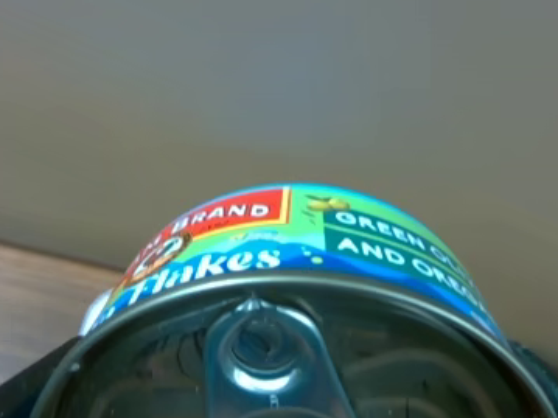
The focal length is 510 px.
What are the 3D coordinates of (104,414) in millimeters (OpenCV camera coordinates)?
(-26, 30, 78)

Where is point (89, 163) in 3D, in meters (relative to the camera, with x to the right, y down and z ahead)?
(-0.133, -0.032, 0.358)

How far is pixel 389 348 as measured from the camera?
0.067 m

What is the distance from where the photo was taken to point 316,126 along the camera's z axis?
0.306 meters

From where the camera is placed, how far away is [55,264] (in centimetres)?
40.9

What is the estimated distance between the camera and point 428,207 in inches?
13.13

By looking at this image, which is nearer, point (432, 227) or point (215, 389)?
point (215, 389)

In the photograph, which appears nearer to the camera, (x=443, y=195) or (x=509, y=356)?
(x=509, y=356)

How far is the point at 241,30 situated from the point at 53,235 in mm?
250

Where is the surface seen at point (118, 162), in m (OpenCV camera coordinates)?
(-0.111, -0.033, 0.352)

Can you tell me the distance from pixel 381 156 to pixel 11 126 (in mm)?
250

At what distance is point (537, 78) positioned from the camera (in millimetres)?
259

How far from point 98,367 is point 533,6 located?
0.251 m

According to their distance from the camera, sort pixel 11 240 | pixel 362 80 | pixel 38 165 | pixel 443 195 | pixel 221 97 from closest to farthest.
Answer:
pixel 362 80, pixel 221 97, pixel 443 195, pixel 38 165, pixel 11 240

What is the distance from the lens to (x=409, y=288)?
0.065m

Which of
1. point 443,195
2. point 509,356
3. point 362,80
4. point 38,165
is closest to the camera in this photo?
point 509,356

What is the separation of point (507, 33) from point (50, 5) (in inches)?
9.77

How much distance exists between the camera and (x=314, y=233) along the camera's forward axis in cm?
7.1

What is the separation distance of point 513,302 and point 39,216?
37.5cm

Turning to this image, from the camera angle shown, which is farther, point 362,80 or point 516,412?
point 362,80

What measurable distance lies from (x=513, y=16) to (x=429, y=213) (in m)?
0.140

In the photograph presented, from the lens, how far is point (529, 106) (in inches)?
10.67

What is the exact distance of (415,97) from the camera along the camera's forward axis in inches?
11.02
